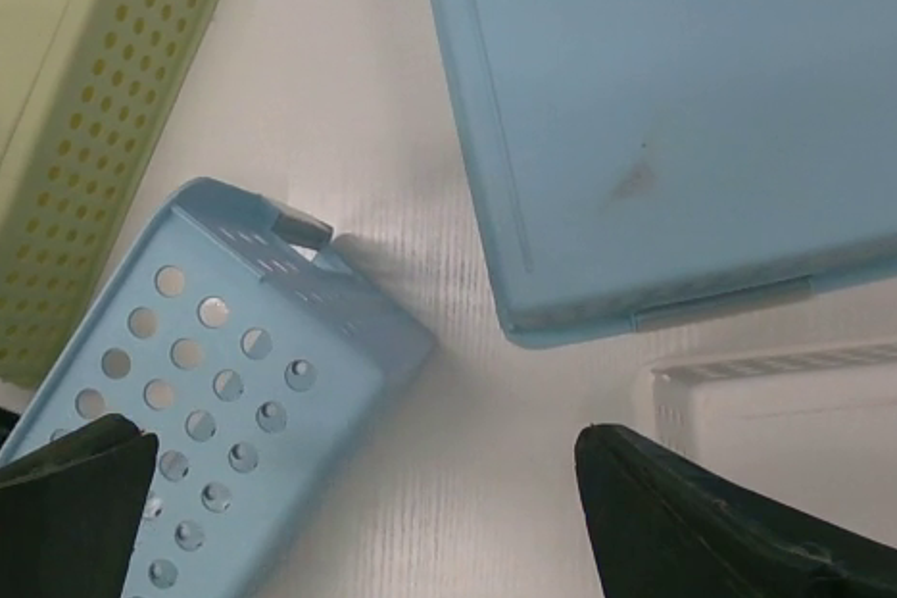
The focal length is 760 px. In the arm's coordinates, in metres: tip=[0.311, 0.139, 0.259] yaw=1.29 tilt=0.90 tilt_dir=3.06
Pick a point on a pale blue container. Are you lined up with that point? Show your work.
Pale blue container: pixel (705, 95)
Going straight down, the gripper lands at: (492, 382)
Offset right in the picture: about 0.090 m
Offset up in the picture: about 0.118 m
Picture right, in the arm's axes = (cos(yaw), sin(yaw)) = (cos(1.29), sin(1.29)) = (0.277, 0.961)
Picture up, in the arm's axes = (-sin(yaw), cos(yaw)) = (-0.961, 0.277)
Move = offset right * picture right + offset up * picture up = 0.090 * (0.277, 0.961) + 0.118 * (-0.961, 0.277) = (-0.088, 0.119) m
New position = tip + move = (0.311, 0.139) + (-0.088, 0.119) = (0.223, 0.258) m
Length of the move = sqrt((-0.088)^2 + 0.119^2) = 0.148 m
Lined up (within 0.02 m)? 0.148 >= 0.02, so no
